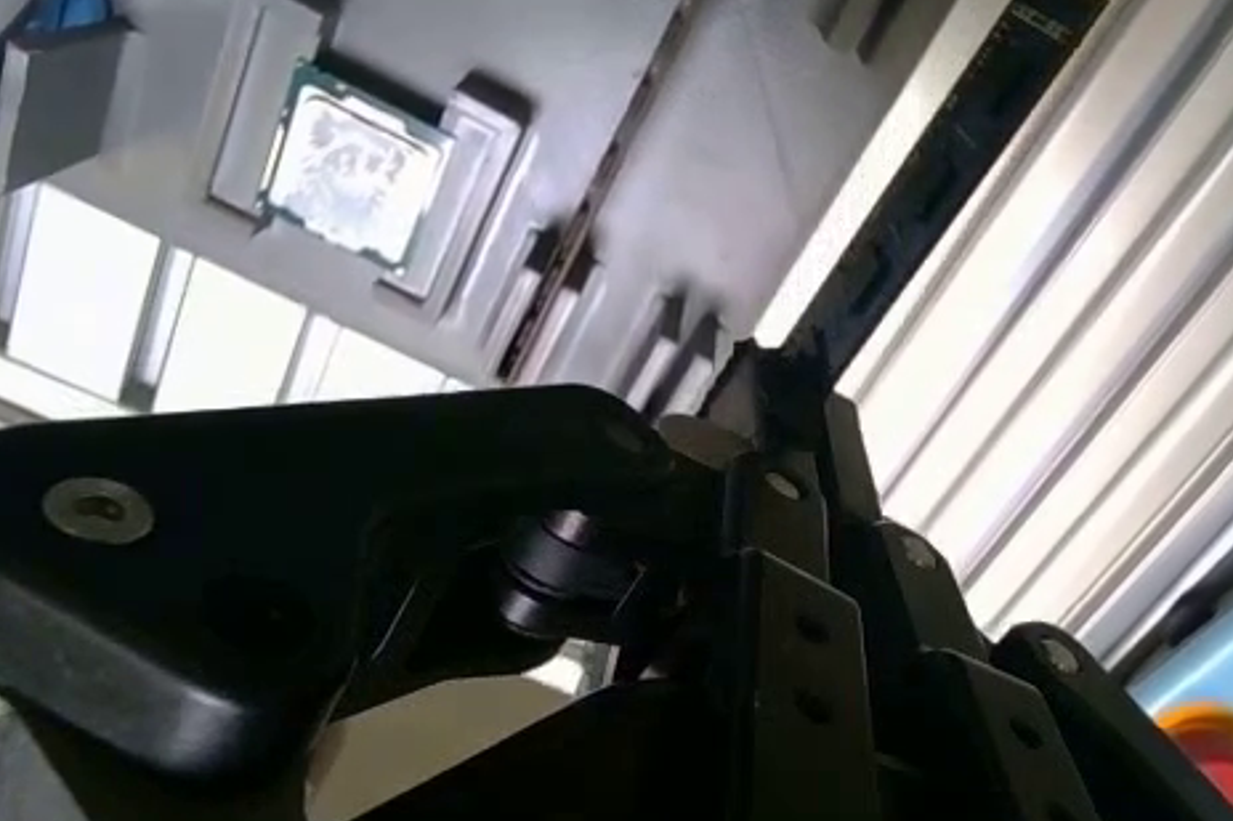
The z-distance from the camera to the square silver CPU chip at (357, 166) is 0.242 metres.
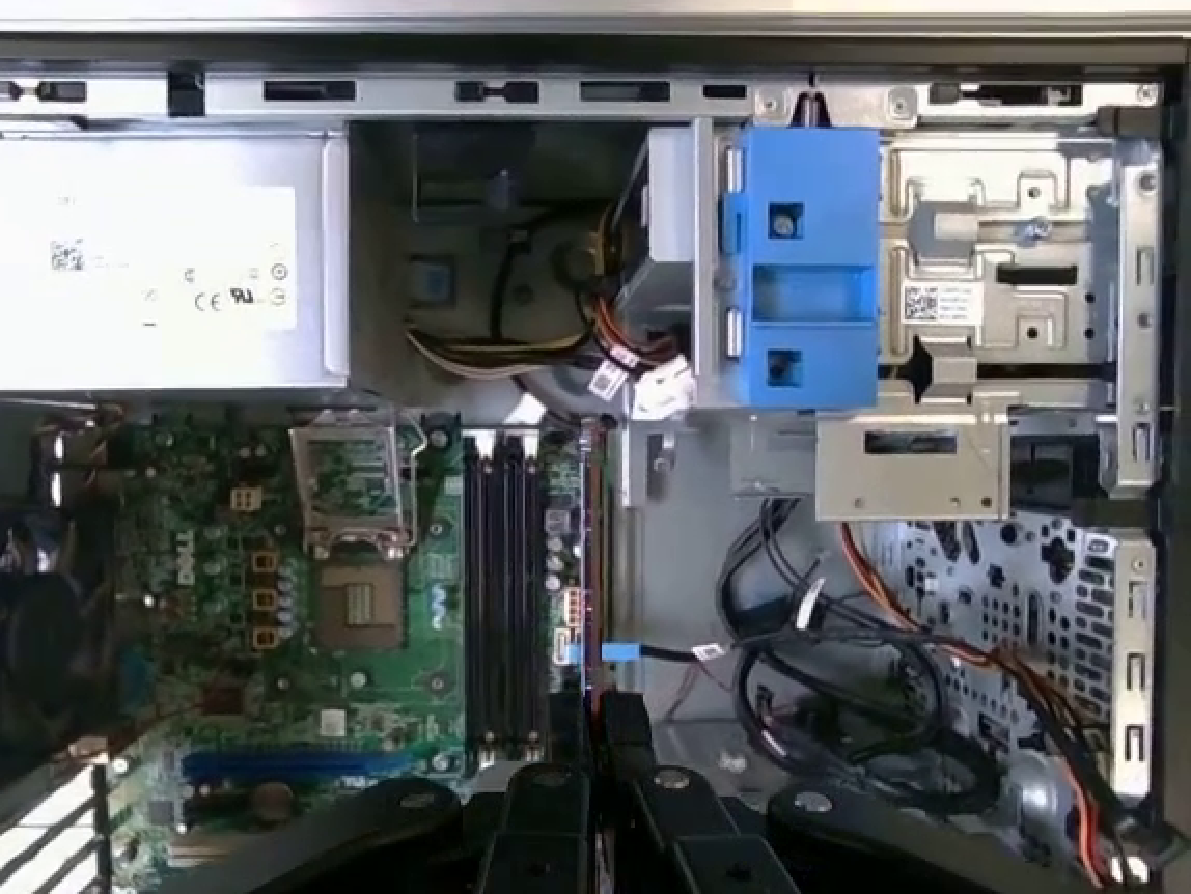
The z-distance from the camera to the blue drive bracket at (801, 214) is 0.239 metres.
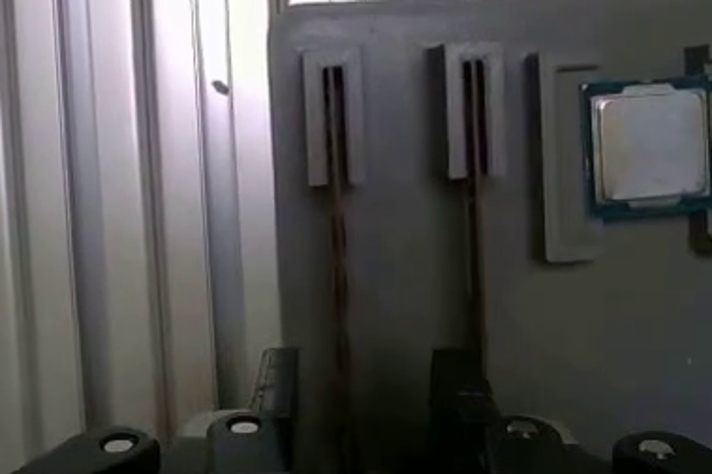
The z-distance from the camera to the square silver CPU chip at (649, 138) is 0.201 metres.
